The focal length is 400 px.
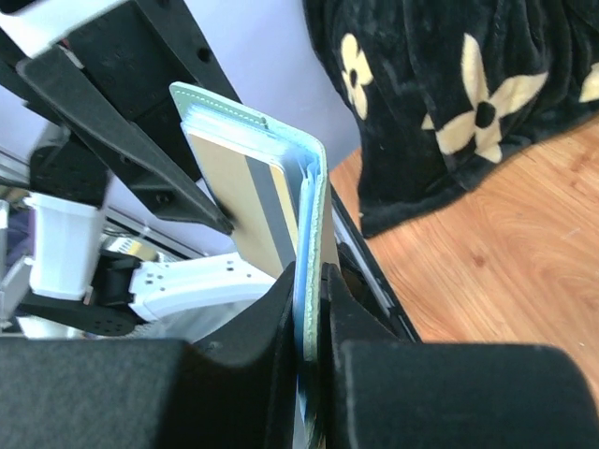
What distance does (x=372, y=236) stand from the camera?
2.022 feet

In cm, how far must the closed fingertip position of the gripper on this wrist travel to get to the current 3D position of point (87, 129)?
12.8

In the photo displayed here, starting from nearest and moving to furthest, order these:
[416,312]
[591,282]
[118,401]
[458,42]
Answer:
[118,401]
[591,282]
[458,42]
[416,312]

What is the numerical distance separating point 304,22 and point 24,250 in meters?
0.51

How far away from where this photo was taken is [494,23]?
418mm

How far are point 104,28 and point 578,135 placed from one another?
0.52 metres

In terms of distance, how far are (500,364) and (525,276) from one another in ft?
1.56

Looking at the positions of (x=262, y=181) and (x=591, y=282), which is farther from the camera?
(x=591, y=282)

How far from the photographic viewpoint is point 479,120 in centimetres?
47.6

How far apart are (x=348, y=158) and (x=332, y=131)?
0.202 feet

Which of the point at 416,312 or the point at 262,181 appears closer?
the point at 262,181

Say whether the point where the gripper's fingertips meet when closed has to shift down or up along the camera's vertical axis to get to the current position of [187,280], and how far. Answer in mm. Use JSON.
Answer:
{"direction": "down", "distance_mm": 49}

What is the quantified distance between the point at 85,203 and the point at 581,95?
54.5 centimetres

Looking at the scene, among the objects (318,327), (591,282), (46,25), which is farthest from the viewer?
(591,282)

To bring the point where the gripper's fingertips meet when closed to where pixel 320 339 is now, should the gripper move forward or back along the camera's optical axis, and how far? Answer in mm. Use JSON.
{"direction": "back", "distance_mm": 69}

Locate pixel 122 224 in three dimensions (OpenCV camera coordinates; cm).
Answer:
(-31.5, 0.1, 74.3)

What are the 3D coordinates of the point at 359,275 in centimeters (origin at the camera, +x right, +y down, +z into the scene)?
(9.0, 7.5, 59.0)

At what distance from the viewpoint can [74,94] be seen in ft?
0.63

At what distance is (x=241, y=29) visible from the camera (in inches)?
24.18

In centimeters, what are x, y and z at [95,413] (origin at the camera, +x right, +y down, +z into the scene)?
(-1.5, 1.4, 3.2)

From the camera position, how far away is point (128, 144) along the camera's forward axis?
0.634ft

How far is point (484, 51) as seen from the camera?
0.43 metres

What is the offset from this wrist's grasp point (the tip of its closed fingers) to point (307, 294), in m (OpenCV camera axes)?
(-0.004, -0.001, -0.048)

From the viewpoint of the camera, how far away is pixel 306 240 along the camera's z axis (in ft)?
0.38

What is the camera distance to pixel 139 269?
52.3cm

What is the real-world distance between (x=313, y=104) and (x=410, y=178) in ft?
0.86

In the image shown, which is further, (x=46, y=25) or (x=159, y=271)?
(x=159, y=271)
